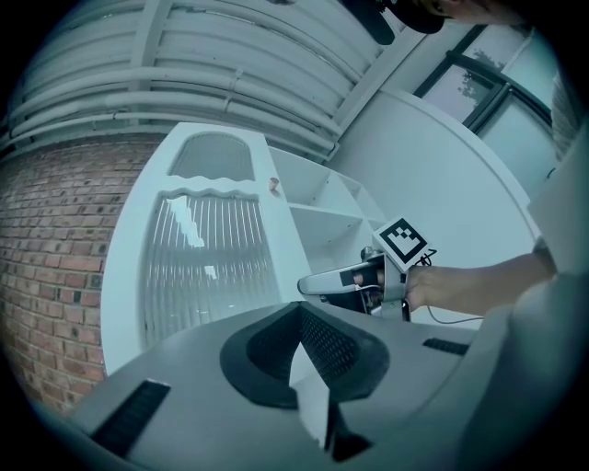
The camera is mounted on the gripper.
Input: whats closer to the camera the point at (365, 164) or the point at (406, 149)
A) the point at (406, 149)
B) the point at (365, 164)
Output: A)
Input: the depth at the point at (343, 301)?
A) 4 inches
B) 7 inches
Output: B)
Input: How far is the point at (395, 307) from where the picture was taken?
A) 6 inches
B) 9 inches
C) 2 inches
D) 4 inches
Output: A)
Input: How far does the point at (424, 253) lie from the point of view of this shot?
A) 6 inches
B) 3 inches
Output: A)
